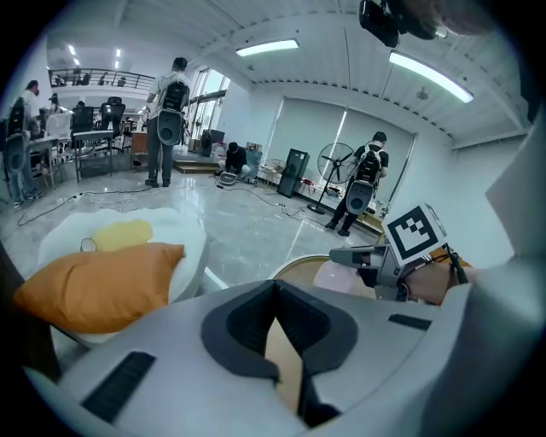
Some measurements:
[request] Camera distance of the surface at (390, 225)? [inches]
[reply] Depth: 5.3 in.
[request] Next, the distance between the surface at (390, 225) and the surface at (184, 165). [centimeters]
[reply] Best guess: 335.1 cm.
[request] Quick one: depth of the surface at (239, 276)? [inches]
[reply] Somewhere near 30.1 in.
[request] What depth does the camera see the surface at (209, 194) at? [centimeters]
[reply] Roughly 175.8 cm from the viewpoint.
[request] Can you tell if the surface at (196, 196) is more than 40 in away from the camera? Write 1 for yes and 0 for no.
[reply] 1
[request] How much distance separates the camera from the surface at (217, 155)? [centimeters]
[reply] The camera is 323.2 cm from the surface at (217, 155).
